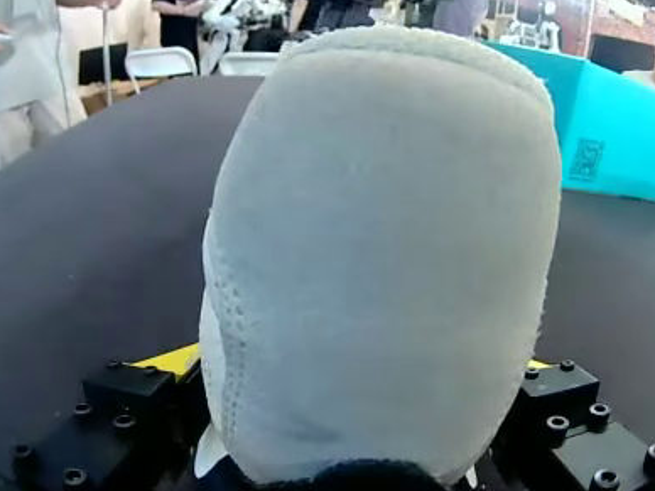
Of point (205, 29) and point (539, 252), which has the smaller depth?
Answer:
Point (539, 252)
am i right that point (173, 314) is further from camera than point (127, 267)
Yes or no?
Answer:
No
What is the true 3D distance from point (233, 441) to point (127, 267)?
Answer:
Approx. 157 millimetres
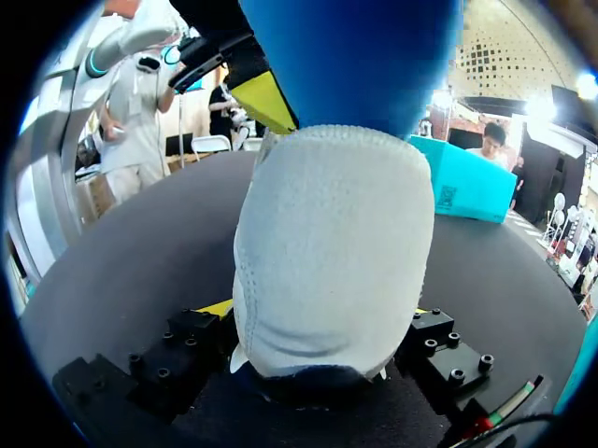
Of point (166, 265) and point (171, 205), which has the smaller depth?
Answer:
Point (166, 265)
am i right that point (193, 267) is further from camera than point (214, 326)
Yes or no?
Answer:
Yes
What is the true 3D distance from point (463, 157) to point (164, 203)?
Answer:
Approx. 566 millimetres
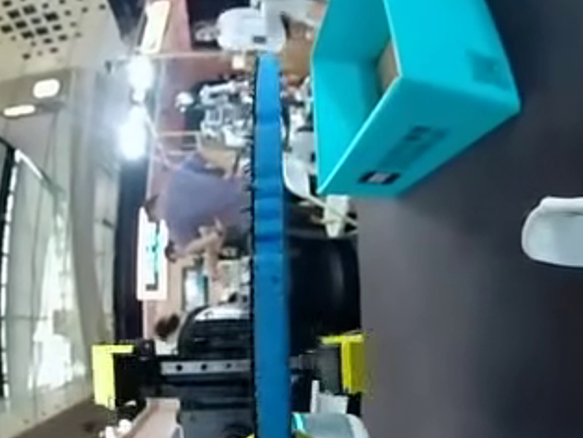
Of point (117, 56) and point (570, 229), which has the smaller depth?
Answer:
Point (570, 229)
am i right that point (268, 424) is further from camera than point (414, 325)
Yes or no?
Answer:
No
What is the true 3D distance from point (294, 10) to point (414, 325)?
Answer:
Approx. 1530 millimetres
